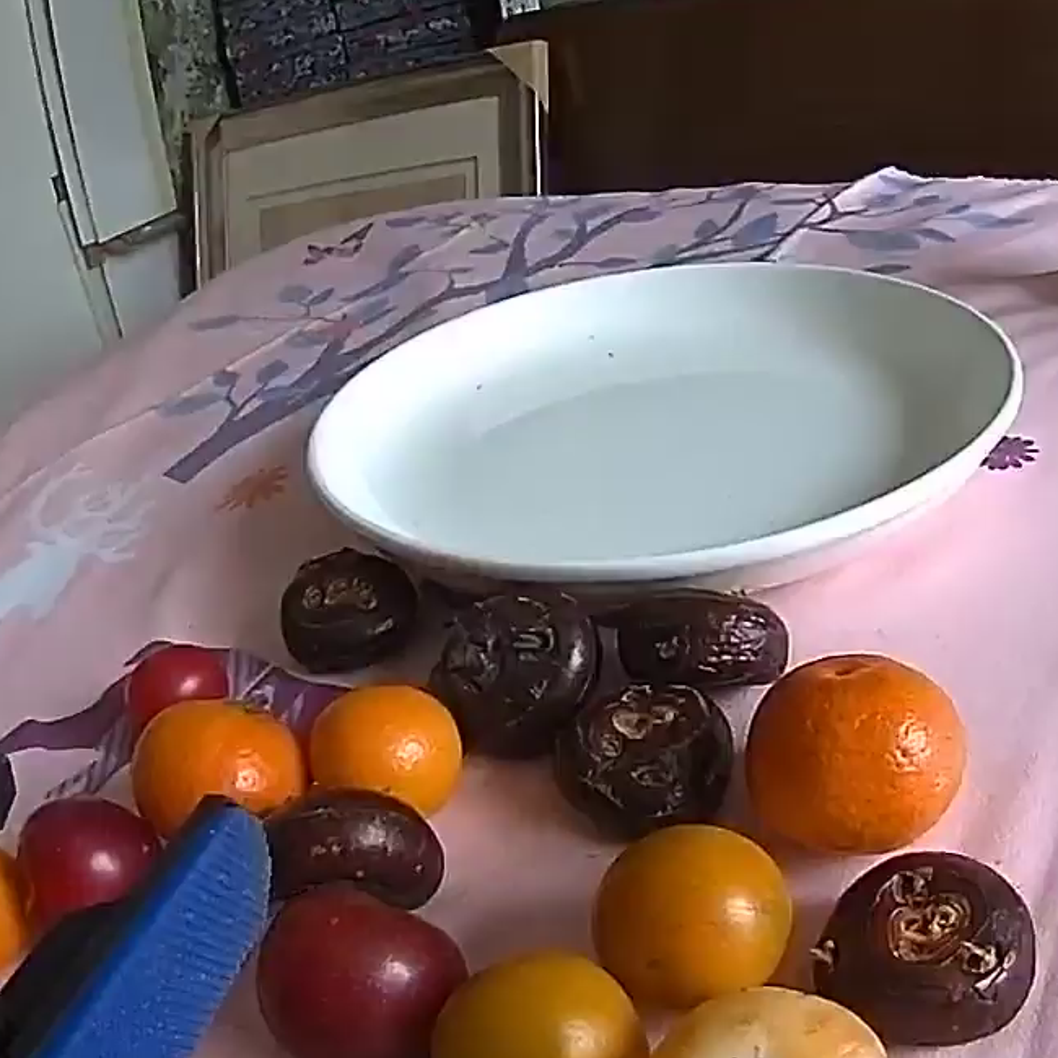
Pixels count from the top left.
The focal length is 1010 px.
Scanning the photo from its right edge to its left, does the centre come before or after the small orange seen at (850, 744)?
after
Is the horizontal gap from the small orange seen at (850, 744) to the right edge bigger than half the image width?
no
